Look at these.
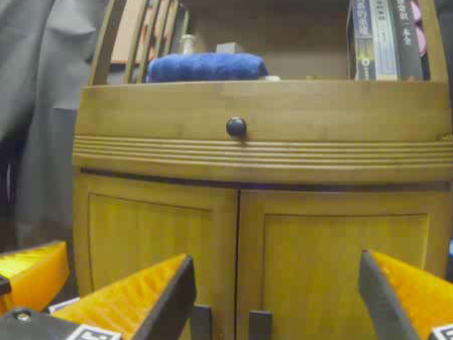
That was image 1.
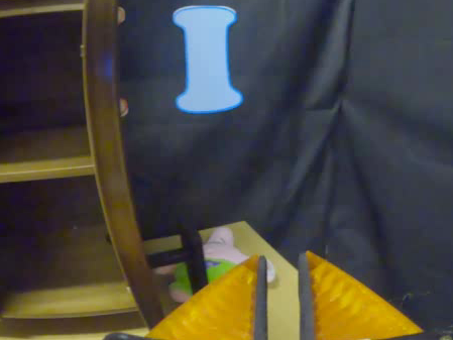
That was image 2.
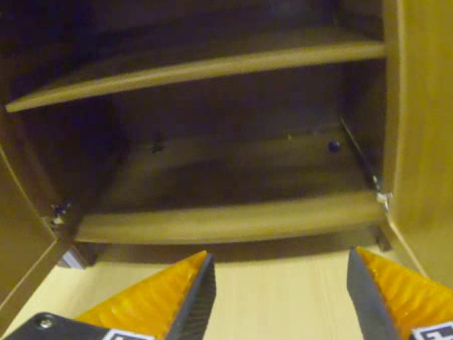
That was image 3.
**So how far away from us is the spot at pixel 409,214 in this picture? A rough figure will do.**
347 mm

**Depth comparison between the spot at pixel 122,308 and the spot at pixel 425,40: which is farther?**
The spot at pixel 425,40

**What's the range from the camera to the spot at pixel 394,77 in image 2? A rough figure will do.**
706 mm

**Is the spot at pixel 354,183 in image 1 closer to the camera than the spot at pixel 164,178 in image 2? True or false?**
True

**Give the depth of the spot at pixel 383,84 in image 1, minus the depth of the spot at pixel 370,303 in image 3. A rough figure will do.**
285 mm

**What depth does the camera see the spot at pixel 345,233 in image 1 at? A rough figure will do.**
396 mm

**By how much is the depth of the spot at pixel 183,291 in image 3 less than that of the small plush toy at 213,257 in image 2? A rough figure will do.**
430 mm

